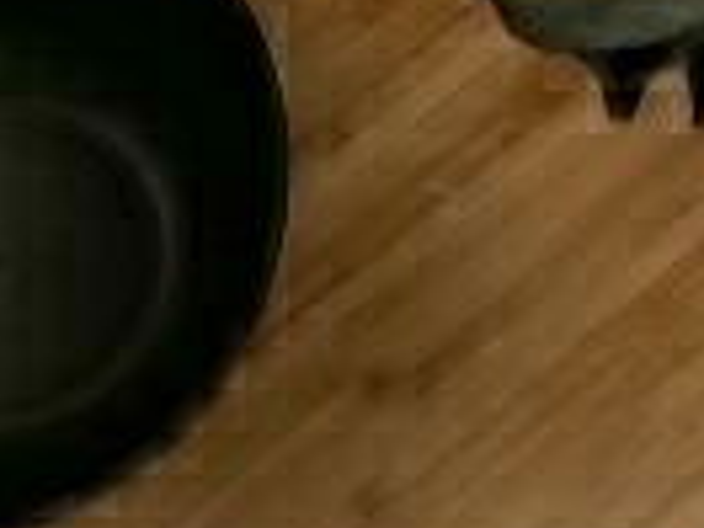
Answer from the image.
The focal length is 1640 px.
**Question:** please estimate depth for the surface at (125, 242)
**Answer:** 43.1 centimetres, roughly.

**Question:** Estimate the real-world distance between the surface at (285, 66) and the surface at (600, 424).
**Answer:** About 12.7 centimetres apart.

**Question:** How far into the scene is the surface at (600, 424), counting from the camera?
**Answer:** The depth is 41.2 centimetres.

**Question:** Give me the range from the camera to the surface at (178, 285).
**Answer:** 42.6 centimetres, roughly.

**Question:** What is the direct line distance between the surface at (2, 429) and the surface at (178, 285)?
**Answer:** They're about 5.8 centimetres apart.

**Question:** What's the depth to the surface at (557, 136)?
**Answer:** Somewhere near 43.4 centimetres.

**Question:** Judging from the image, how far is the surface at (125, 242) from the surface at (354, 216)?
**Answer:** 6.0 centimetres

